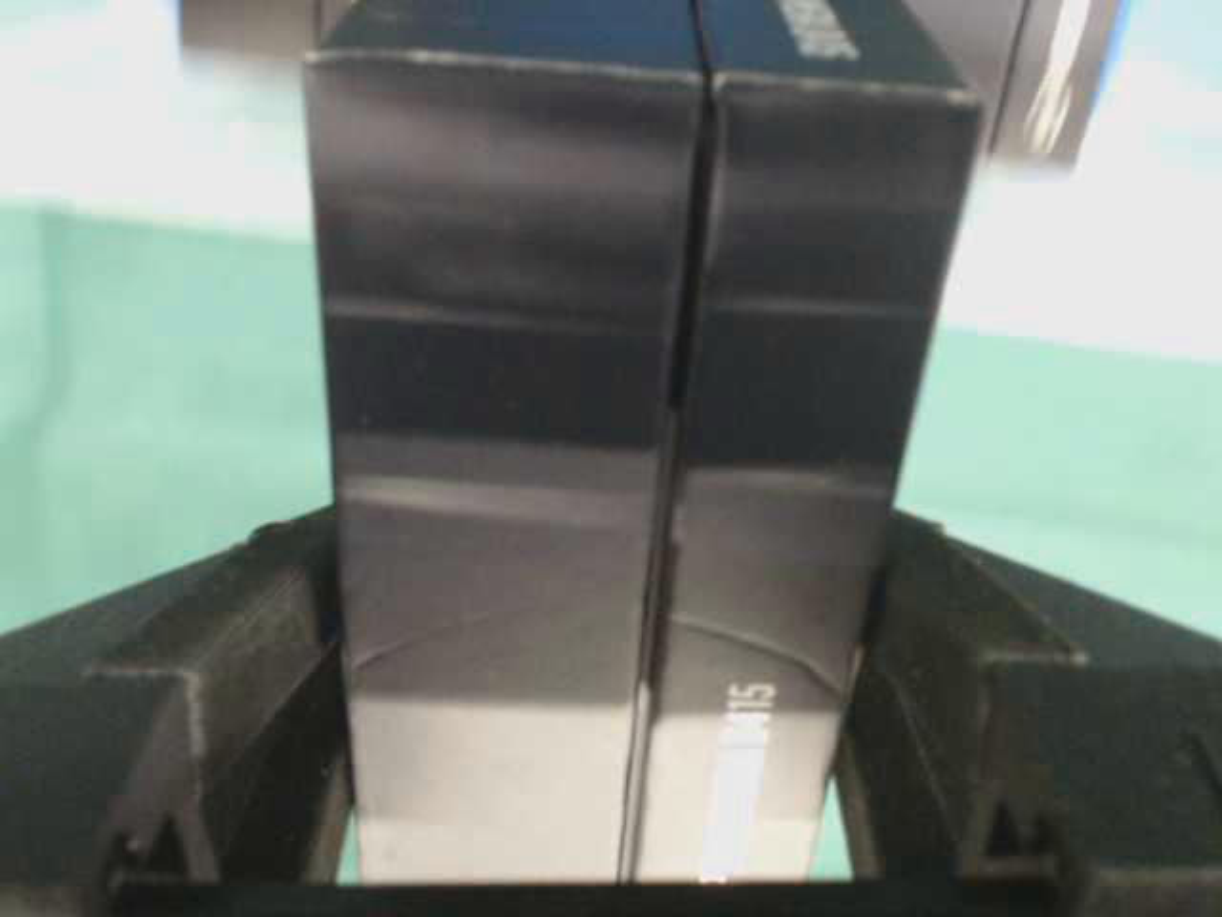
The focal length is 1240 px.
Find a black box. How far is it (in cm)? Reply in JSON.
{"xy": [503, 144], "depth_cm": 9.1}
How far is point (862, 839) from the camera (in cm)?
12.7
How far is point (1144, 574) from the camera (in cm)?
45.6
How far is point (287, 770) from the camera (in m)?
0.124
